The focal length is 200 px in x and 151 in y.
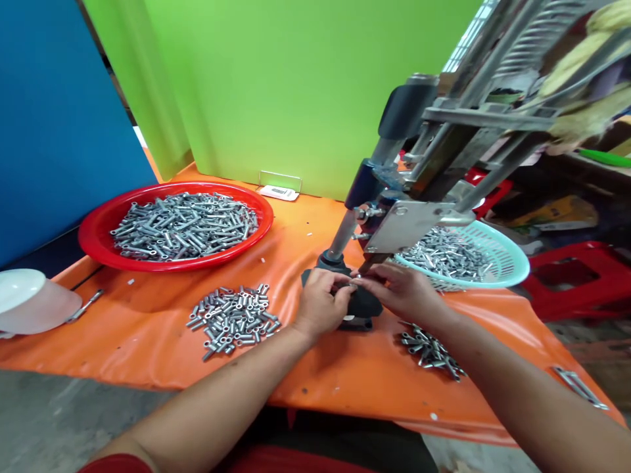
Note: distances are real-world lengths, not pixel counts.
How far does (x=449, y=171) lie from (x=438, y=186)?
1.6 centimetres

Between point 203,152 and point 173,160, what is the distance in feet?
0.391

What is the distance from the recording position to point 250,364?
234mm

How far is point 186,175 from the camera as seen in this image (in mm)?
663

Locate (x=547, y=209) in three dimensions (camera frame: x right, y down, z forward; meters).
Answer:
(1.752, -0.280, 1.797)

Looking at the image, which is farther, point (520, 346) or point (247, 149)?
point (247, 149)

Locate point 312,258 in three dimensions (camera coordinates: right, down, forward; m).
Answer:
(-0.010, 0.067, 0.467)

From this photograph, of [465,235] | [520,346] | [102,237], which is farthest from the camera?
[465,235]

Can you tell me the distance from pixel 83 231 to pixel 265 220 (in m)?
0.308

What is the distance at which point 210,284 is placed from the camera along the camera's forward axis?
1.218ft

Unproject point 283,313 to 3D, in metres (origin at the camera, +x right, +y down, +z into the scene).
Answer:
(-0.058, 0.178, 0.354)

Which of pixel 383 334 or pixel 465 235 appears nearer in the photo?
pixel 383 334

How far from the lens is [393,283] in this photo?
0.901 ft

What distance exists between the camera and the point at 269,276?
0.411m

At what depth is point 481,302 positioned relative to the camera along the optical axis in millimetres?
441

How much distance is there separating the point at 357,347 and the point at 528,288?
1502 millimetres

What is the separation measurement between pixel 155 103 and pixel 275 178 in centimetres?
40.1

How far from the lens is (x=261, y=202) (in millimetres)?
454

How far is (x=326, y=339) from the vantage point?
1.110ft

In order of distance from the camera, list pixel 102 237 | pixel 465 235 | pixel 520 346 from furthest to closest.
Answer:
pixel 465 235
pixel 520 346
pixel 102 237

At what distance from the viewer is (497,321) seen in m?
0.421

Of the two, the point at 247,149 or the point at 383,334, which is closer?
the point at 383,334

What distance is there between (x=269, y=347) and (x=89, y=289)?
357mm
